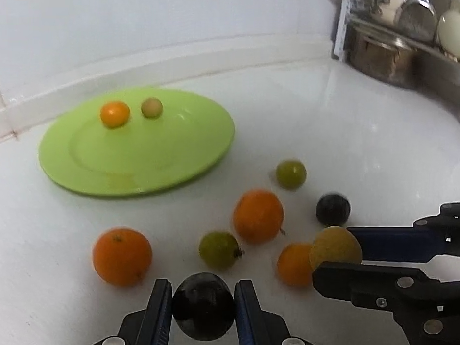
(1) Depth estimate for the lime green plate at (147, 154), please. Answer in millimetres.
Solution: About 308 millimetres
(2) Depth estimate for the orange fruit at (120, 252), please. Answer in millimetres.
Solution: About 188 millimetres
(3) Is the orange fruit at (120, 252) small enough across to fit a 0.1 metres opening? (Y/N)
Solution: Y
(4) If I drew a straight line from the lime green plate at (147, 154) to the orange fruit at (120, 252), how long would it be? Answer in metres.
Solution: About 0.148 metres
